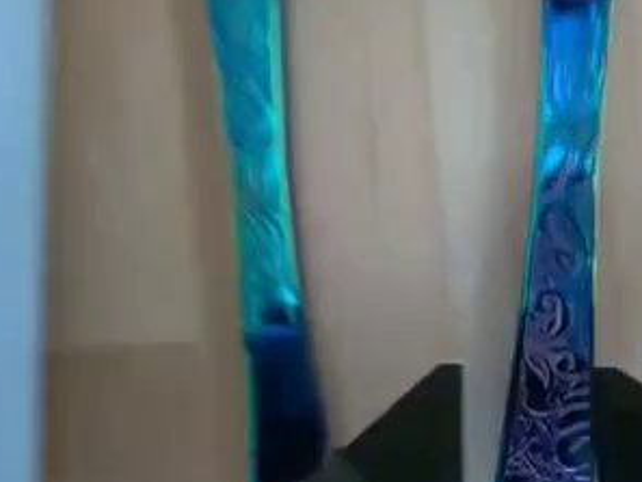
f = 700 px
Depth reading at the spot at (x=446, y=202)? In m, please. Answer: 0.121
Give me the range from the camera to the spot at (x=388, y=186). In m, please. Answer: 0.124
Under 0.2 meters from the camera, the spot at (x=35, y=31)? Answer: Yep.
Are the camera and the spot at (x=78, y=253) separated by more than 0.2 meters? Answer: Nope.
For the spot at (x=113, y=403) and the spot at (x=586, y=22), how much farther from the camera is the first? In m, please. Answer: 0.025
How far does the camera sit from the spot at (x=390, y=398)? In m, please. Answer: 0.123
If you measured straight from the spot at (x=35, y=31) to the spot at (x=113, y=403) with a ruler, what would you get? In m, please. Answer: 0.067
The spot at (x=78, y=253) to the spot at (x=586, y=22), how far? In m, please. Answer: 0.099
